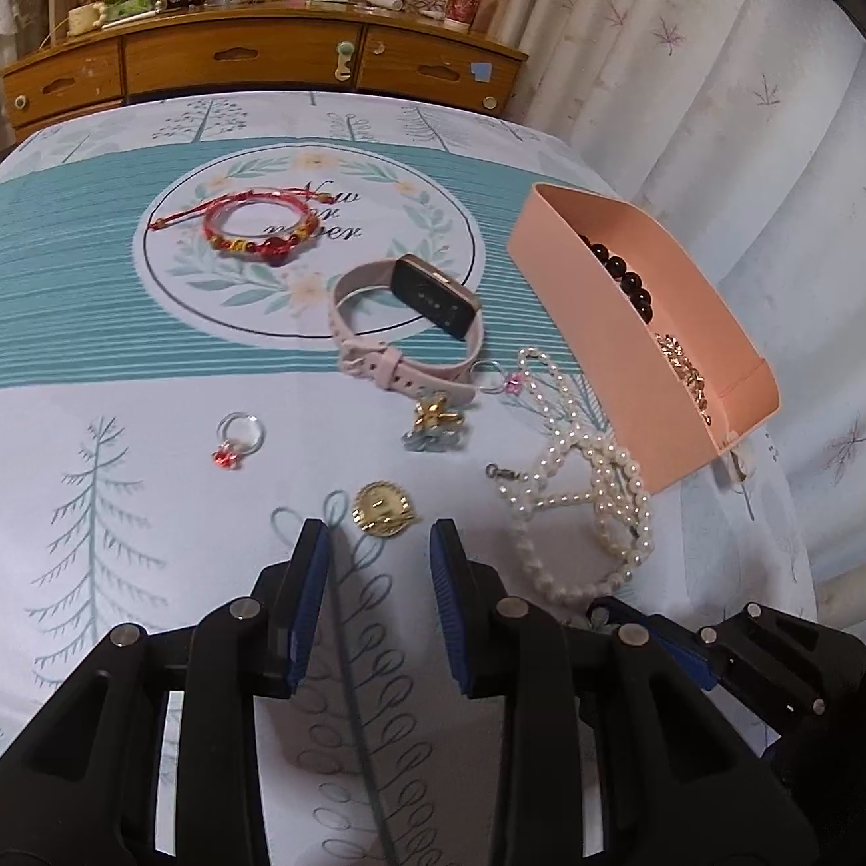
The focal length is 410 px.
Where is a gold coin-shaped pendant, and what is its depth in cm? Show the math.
Pixel: (382, 510)
Endpoints: (354, 524), (409, 496)
Size in the image = sqrt((409 - 354)^2 + (524 - 496)^2) = 62 px
Physical size ≈ 2.1 cm
Depth = focal length * physical size / size in the image = 410 * 2.1 / 62 = 13.9 cm
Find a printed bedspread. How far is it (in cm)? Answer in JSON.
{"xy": [59, 347], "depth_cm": 14.4}
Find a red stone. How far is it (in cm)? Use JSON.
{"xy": [239, 440], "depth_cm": 14.2}
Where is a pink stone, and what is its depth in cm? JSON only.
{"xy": [502, 380], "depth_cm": 17.8}
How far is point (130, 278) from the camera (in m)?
0.17
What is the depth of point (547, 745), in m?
0.04
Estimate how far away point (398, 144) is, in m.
0.28
